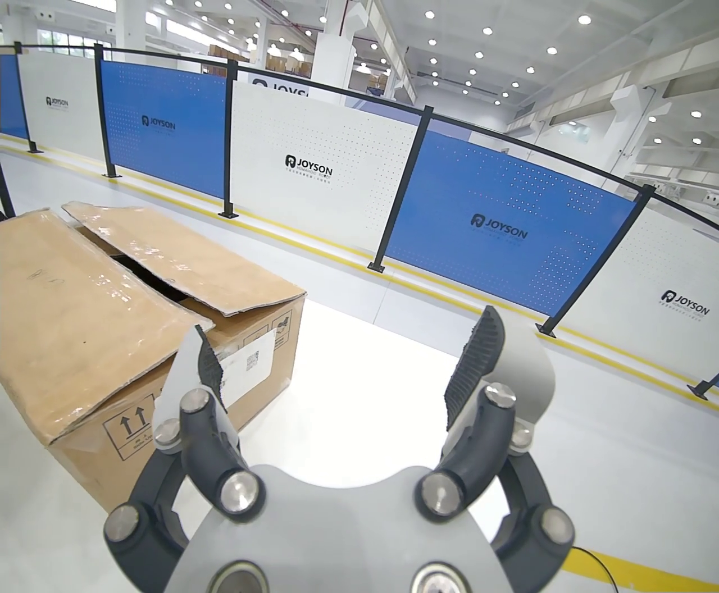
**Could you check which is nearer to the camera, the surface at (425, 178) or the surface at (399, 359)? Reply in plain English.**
Depth-wise, of the surface at (425, 178) and the surface at (399, 359), the nearer is the surface at (399, 359).

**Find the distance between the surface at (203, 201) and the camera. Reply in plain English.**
From the lens, the surface at (203, 201) is about 2.57 m away.

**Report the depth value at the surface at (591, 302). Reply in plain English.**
The scene depth at the surface at (591, 302) is 1.95 m.

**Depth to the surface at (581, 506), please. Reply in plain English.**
The range from the camera to the surface at (581, 506) is 0.97 m.

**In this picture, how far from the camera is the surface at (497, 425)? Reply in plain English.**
Looking through the camera, the surface at (497, 425) is about 0.07 m away.

